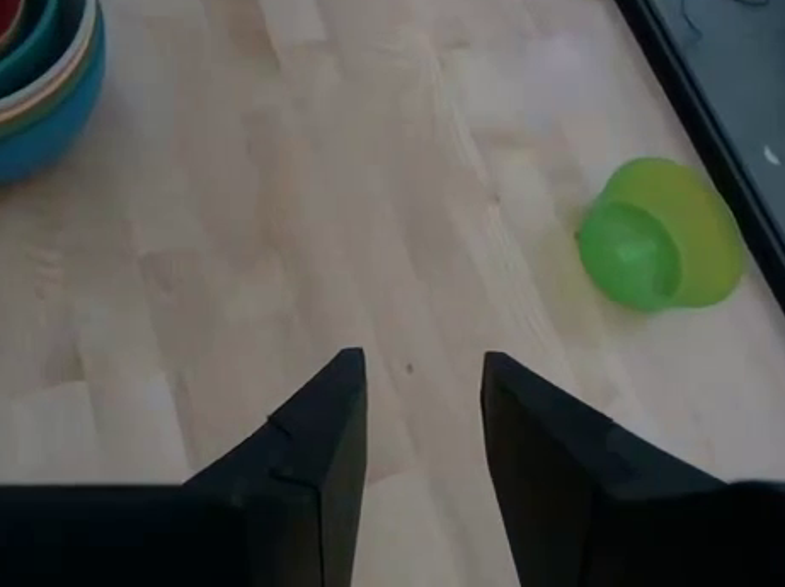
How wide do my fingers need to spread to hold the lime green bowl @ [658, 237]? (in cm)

11.6cm.

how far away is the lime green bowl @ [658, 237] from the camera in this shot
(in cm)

44.6cm.

